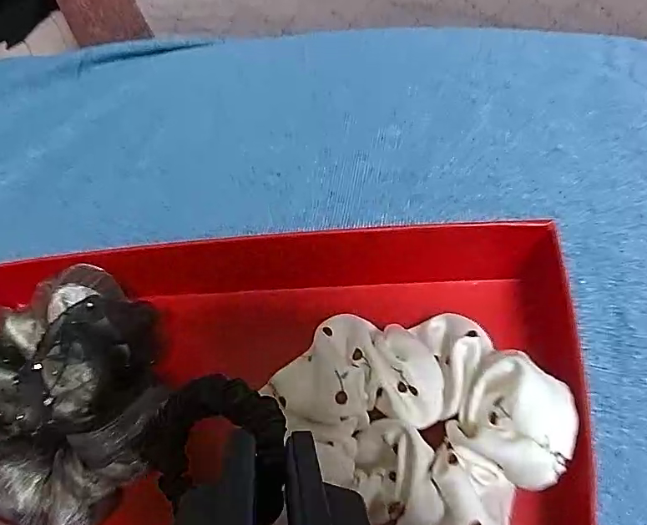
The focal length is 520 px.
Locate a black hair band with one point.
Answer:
[204, 413]

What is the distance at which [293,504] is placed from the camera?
0.300 ft

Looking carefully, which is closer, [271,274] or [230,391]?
[230,391]

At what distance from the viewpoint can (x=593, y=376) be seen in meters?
0.164

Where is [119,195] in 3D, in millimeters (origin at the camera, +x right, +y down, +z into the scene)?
(-105, -37, 252)

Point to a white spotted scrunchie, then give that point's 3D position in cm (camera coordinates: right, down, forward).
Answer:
[437, 420], at (3.3, 4.3, 13.7)

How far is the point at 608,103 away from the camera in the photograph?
0.235m

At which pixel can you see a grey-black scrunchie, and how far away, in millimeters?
(53, 395), 145 millimeters

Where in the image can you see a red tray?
[563,321]

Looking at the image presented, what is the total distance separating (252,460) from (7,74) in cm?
39.1

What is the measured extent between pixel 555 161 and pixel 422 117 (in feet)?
0.228

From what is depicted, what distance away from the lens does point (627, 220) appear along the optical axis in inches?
7.66

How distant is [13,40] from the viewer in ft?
1.262

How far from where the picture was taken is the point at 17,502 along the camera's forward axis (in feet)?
0.458

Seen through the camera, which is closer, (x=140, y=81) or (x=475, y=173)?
(x=475, y=173)

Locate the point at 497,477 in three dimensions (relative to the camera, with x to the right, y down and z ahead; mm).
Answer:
(48, 55, 123)

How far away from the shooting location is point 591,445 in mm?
119

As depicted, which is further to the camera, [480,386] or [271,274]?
[271,274]

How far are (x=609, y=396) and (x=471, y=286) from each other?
0.066 meters

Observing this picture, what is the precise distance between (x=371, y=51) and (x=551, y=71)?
108 millimetres

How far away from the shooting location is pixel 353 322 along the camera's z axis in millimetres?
158
